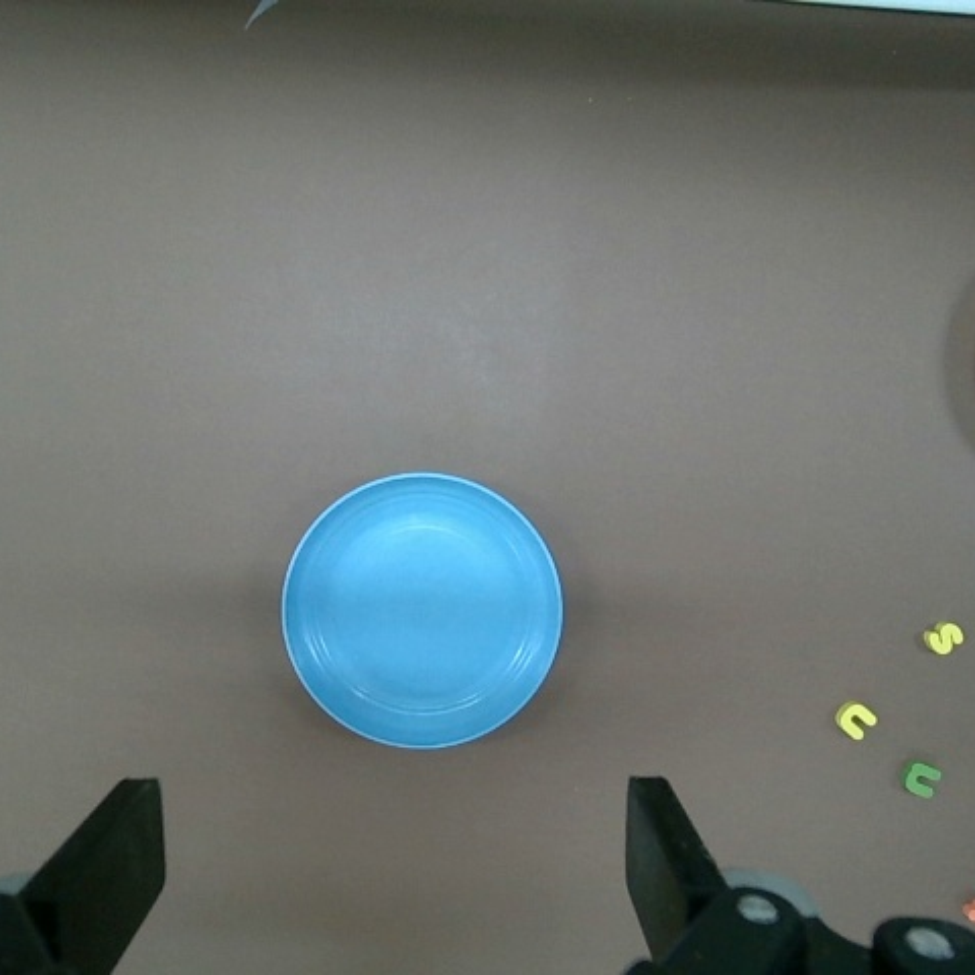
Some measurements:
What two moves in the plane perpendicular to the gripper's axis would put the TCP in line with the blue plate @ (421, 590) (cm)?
left 0.9 cm, down 4.1 cm
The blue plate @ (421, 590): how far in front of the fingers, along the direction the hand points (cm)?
about 40.6 cm
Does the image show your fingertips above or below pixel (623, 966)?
above
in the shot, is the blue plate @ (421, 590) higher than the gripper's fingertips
yes
